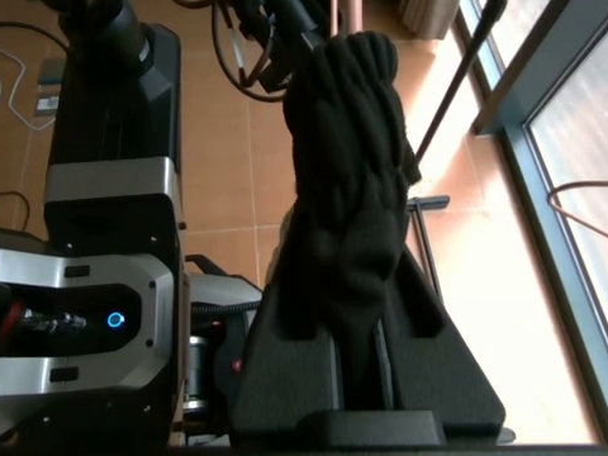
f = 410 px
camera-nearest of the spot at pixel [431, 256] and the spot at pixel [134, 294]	The spot at pixel [134, 294].
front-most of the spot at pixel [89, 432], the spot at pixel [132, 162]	The spot at pixel [89, 432].
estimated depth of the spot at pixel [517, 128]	141.8 cm.
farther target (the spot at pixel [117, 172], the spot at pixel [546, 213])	The spot at pixel [546, 213].
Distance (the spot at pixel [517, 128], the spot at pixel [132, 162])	136.1 cm.
